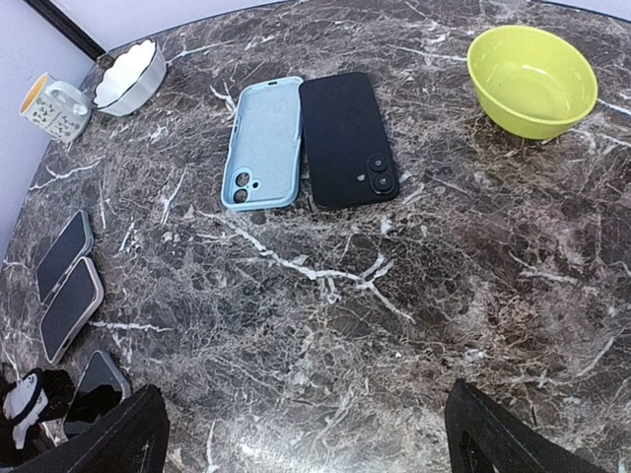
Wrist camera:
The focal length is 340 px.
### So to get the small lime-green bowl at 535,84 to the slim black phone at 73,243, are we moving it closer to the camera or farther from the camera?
farther

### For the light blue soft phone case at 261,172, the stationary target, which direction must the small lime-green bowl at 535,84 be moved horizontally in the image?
left

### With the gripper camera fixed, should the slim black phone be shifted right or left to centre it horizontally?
right

